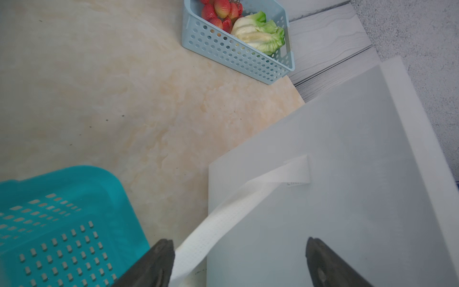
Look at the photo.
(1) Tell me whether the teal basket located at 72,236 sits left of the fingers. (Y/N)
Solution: Y
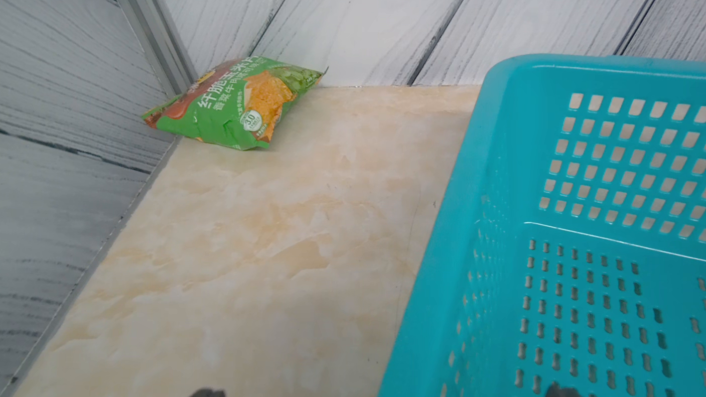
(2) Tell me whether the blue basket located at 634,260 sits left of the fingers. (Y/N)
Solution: N
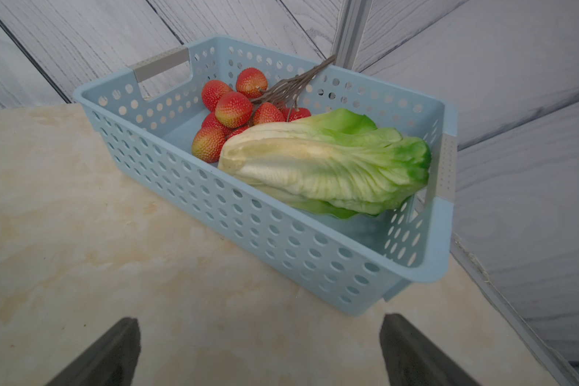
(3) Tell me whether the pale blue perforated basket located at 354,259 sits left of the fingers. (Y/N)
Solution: N
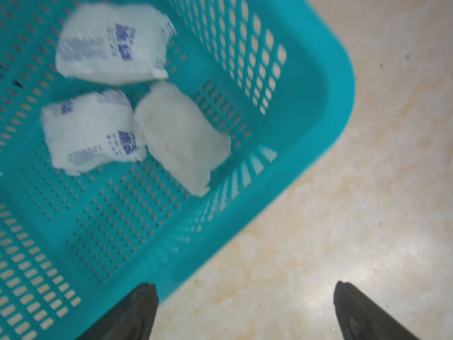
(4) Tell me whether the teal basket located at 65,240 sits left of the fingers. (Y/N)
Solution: Y
